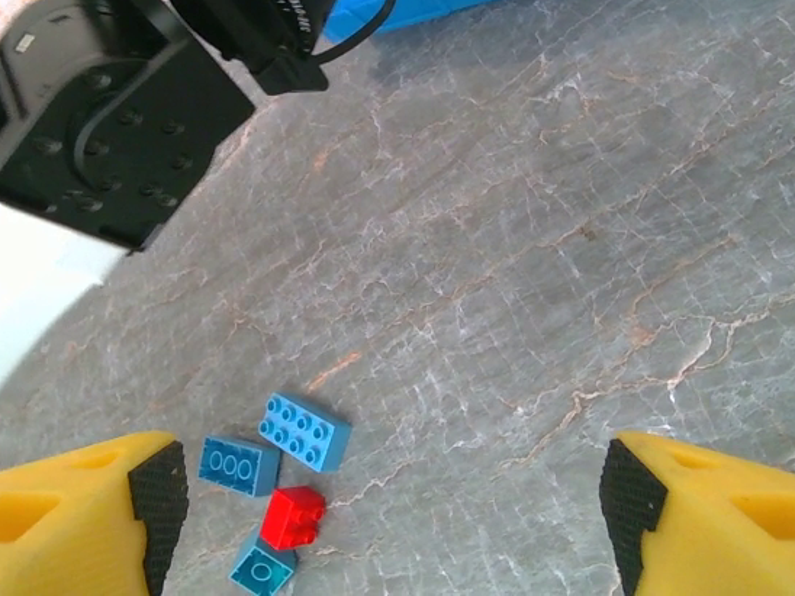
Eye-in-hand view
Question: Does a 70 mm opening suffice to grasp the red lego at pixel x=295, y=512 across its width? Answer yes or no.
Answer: Yes.

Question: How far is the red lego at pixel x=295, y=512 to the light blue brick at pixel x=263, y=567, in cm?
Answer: 5.8 cm

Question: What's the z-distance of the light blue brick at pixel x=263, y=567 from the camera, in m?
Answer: Close to 0.379 m.

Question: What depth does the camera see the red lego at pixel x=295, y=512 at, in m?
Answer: Around 0.357 m.

